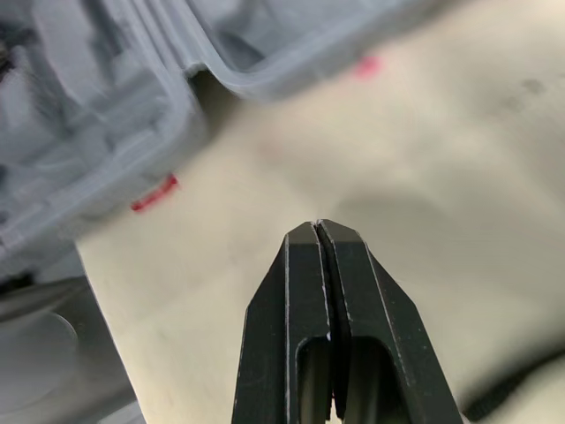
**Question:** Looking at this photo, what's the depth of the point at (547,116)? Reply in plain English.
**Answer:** The camera is 9.7 cm from the point at (547,116).

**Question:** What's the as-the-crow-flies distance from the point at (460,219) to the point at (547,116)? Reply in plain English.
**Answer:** They're about 3.8 cm apart.

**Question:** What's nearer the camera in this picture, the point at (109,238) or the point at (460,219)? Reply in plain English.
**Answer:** Going with the point at (460,219).

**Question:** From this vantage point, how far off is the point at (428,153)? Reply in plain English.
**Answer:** Its depth is about 10.5 cm.

